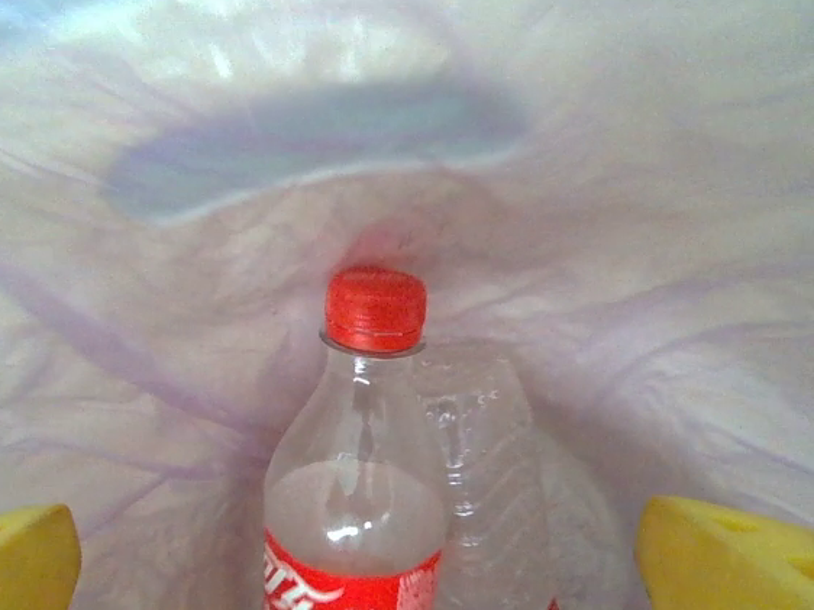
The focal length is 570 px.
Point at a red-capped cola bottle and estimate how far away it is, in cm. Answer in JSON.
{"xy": [355, 487], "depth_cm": 16.9}
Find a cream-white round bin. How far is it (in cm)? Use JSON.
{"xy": [133, 190], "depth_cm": 12.1}
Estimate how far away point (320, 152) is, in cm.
12.6
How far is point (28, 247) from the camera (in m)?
0.119
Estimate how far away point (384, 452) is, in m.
0.172
